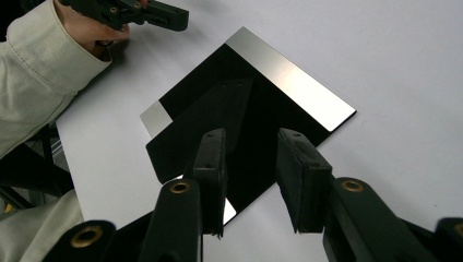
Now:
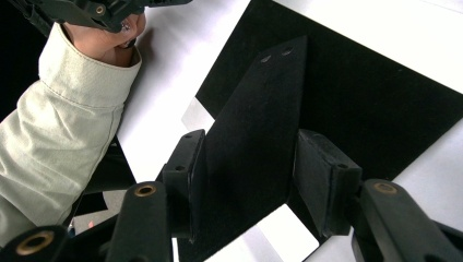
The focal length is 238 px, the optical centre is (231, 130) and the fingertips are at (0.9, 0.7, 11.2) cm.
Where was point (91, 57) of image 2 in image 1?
[76, 40]
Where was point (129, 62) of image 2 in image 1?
[99, 58]
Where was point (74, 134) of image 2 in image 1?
[14, 104]
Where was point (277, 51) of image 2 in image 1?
[233, 83]
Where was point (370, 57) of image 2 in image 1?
[286, 100]
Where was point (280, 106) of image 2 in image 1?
[229, 117]
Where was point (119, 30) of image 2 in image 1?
[119, 29]
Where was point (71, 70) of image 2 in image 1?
[49, 44]
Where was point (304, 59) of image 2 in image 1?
[249, 91]
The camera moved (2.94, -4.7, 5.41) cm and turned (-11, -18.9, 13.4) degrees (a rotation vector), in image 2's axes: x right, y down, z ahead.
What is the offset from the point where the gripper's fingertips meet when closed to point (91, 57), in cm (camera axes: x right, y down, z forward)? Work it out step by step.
In image 1: (76, 40)
Lens distortion: small
Without the rotation = (76, 40) rotated by (11, 18.9, -13.4) degrees = (144, 30)
Disparity in x = 144 - 91 = 53 px
Pixels from centre = 144 - 231 = -87 px
Depth = (focal length × move right - pixels from centre × move ahead) / disparity = (238 × 2.94 - (-87) × 5.41) / 53 = (699.72 - (-470.67)) / 53 = 1170.39 / 53 = 22.1 cm
Right of the camera ≈ -13.1 cm
Down from the camera ≈ -6.9 cm
From the fingertips = (right, down, depth) - fingertips = (-13.1, -6.9, 22.1) - (0.9, 0.7, 11.2) = (-14.0, -7.6, 10.9) cm
Would the fingertips close on that exact spot? no
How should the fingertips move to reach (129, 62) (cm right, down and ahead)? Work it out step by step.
In image 1: (99, 58)
Lens distortion: small
Without the rotation = (99, 58) rotated by (11, 18.9, -13.4) degrees = (166, 40)
Disparity in x = 166 - 129 = 37 px
Pixels from centre = 166 - 231 = -65 px
Depth = (focal length × move right - pixels from centre × move ahead) / disparity = (238 × 2.94 - (-65) × 5.41) / 37 = (699.72 - (-351.65)) / 37 = 1051.37 / 37 = 28.4 cm
Right of the camera = (x - centre x) × depth / focal length = (129 - 231) × 28.4 / 238 = -12.2 cm
Down from the camera = (y - centre y) × depth / focal length = (62 - 130) × 28.4 / 238 = -8.1 cm
From the fingertips = (right, down, depth) - fingertips = (-12.2, -8.1, 28.4) - (0.9, 0.7, 11.2) = (-13.1, -8.8, 17.2) cm
Would the fingertips close on that exact spot? no
